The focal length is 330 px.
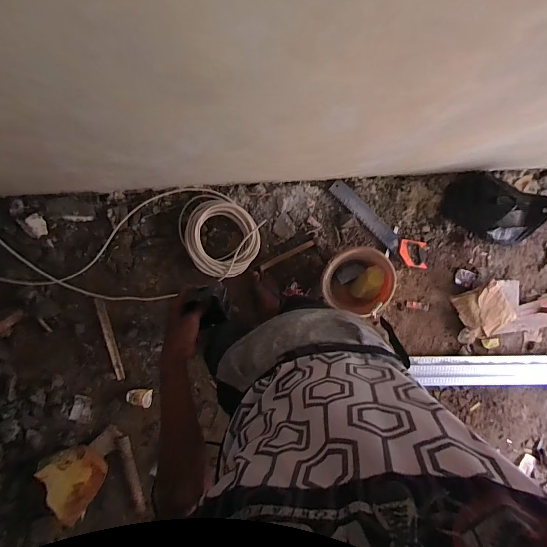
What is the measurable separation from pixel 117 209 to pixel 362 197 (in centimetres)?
101.8

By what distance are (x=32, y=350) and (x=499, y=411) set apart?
6.985ft

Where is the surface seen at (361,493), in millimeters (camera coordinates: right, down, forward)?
(63, 159, 240)

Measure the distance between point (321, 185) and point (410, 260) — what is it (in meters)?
0.522

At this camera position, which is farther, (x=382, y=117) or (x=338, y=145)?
(x=338, y=145)

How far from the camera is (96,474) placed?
1286 millimetres

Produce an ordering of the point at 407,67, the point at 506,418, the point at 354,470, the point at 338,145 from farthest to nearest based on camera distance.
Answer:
the point at 506,418, the point at 338,145, the point at 407,67, the point at 354,470

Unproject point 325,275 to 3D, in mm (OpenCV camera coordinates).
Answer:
(202, 7, 1283)

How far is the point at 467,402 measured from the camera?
162.5cm

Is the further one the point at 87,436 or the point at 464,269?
the point at 464,269

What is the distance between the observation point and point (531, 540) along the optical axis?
189 millimetres

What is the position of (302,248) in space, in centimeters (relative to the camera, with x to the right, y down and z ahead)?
(12.7, -10.7, 143.8)

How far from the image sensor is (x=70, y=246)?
4.224 ft

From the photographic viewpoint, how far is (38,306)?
1.248 m

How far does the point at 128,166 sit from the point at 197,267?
524 millimetres

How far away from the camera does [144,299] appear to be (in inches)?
51.73

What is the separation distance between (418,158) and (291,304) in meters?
0.670

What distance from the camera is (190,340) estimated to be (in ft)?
1.843

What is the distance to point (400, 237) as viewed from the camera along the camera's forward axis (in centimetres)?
147.7

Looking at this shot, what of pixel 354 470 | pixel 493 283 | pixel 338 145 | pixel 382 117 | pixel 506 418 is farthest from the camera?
pixel 506 418

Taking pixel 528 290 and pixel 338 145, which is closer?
pixel 338 145

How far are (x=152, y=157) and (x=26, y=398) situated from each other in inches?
42.17

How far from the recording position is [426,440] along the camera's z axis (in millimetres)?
282
